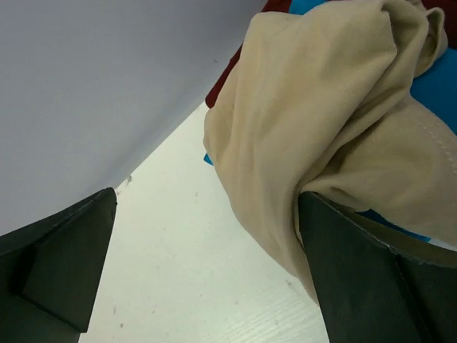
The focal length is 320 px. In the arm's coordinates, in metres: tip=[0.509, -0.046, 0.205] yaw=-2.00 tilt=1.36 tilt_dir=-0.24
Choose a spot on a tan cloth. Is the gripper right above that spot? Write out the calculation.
Tan cloth: at (316, 113)
Going straight down, the gripper lands at: (348, 242)
Gap right in the picture ≈ 0.055 m (measured in the arm's xy plane; from this camera angle, the point appears left of the landing spot)
Gap up in the picture ≈ 0.029 m
Picture right, in the arm's axes = (cos(yaw), sin(yaw)) = (cos(-2.00), sin(-2.00)) = (-0.416, -0.909)
Picture up, in the arm's axes = (-sin(yaw), cos(yaw)) = (0.909, -0.416)
Move = gap right × picture right + gap up × picture up = 0.055 × (-0.416, -0.909) + 0.029 × (0.909, -0.416) = (0.003, -0.062) m
Target = tip + move = (0.509, -0.046) + (0.003, -0.062) = (0.512, -0.108) m
Length of the move = √(0.003² + (-0.062)²) = 0.062 m
Lined up (within 0.02 m)? 0.062 ≥ 0.02, so no
